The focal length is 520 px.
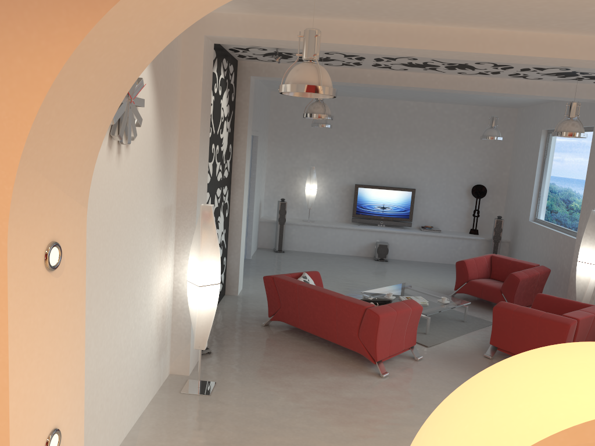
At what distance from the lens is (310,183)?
11.5 meters

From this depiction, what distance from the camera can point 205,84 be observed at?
4.87m

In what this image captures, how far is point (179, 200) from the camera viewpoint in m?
4.93

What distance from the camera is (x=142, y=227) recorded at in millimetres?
4057

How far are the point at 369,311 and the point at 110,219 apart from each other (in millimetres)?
2973

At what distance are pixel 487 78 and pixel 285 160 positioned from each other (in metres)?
5.52

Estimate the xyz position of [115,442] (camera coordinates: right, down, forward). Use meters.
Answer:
(-1.37, 1.65, 3.87)

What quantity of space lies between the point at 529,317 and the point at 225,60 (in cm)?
482

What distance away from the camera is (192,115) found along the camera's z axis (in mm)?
4803

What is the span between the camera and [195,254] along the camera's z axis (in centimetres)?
468

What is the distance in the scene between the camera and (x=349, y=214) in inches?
472

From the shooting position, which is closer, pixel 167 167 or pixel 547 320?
pixel 167 167

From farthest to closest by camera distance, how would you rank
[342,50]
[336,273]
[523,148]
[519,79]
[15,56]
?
[523,148] → [336,273] → [519,79] → [342,50] → [15,56]

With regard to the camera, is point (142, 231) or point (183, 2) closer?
point (183, 2)

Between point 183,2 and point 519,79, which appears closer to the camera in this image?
point 183,2

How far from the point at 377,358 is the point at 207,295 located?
6.66 feet

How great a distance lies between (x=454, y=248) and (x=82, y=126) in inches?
414

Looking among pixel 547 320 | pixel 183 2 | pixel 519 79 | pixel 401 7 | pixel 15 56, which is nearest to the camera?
pixel 15 56

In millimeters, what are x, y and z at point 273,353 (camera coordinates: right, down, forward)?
(-269, 1495, 5881)

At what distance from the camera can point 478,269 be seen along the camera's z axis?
28.3ft

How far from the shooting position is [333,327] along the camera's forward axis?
19.2ft

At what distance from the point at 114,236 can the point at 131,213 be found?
0.32 metres

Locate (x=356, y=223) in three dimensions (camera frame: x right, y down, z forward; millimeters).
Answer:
(1363, 20, 11906)
